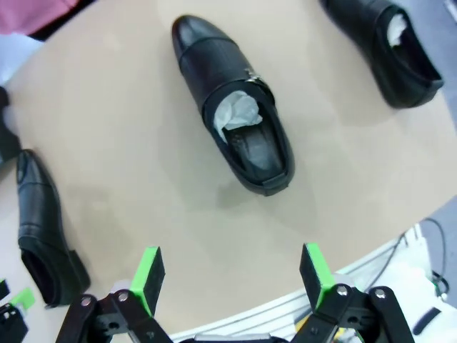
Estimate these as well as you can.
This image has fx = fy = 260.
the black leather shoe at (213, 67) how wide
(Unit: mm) approx. 78 millimeters
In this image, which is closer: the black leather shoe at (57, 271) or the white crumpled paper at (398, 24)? the white crumpled paper
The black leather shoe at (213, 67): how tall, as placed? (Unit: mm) approx. 98 millimeters
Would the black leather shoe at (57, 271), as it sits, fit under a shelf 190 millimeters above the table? yes
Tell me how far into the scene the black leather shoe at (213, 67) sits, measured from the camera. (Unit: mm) approx. 279 millimeters
